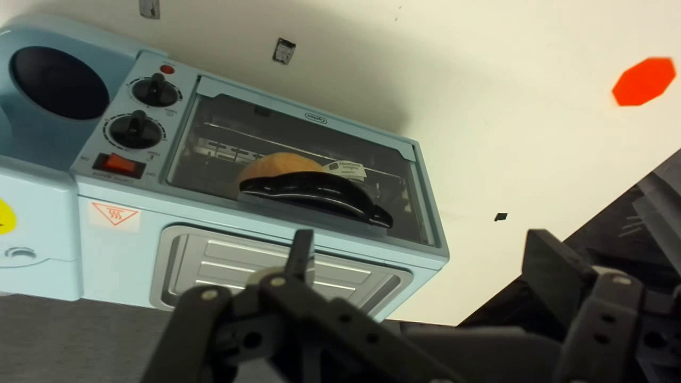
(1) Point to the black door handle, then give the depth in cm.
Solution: [314, 192], 31.5 cm
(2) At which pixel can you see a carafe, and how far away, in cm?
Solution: This image doesn't seem to have a carafe in it.
